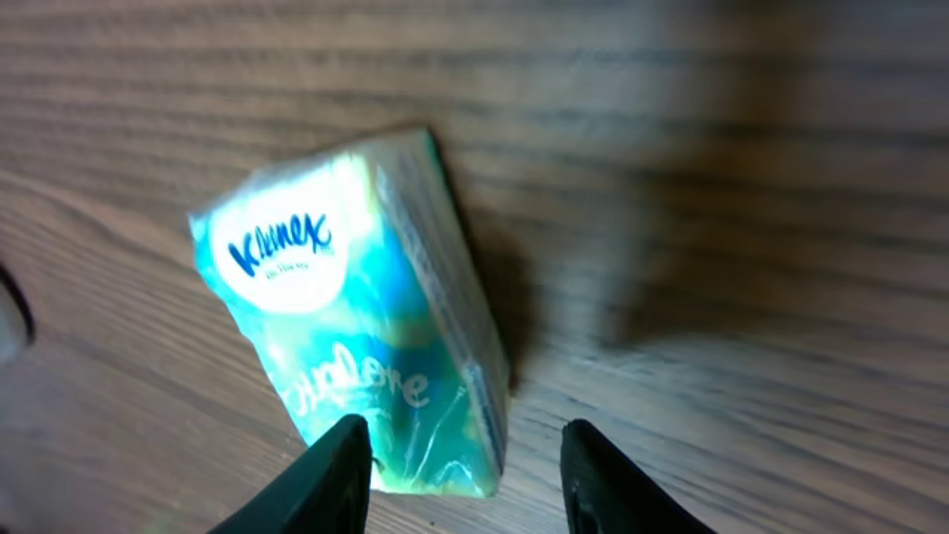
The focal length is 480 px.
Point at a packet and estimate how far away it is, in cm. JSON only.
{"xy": [331, 252], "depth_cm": 8.6}
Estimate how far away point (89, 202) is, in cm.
15.6
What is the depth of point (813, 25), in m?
0.070
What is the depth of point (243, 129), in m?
0.118
